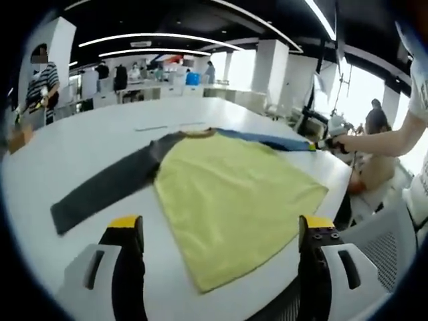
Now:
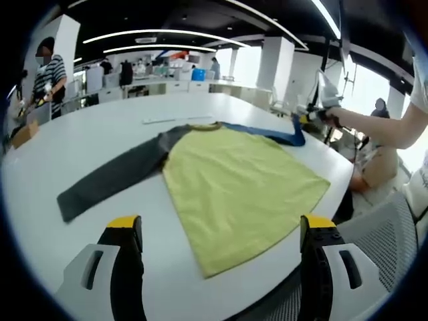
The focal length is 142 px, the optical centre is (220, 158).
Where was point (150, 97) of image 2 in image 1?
[144, 102]
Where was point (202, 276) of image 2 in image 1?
[197, 292]
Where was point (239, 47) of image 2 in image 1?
[234, 50]
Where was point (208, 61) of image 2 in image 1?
[203, 65]
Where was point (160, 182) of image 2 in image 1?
[152, 193]
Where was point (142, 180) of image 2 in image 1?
[133, 192]
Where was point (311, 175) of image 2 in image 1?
[308, 181]
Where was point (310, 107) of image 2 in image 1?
[305, 110]
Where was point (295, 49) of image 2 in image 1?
[290, 52]
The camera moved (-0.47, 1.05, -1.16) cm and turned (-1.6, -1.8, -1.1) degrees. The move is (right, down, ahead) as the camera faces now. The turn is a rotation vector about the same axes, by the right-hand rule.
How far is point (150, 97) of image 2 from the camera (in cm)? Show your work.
Same point in image 1: (144, 102)
Lens distortion: too large to triangulate
Depth by eye ≈ 84.8 cm
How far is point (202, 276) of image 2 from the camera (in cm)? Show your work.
Same point in image 1: (197, 292)
Lens distortion: too large to triangulate
Depth by eye ≈ 13.0 cm
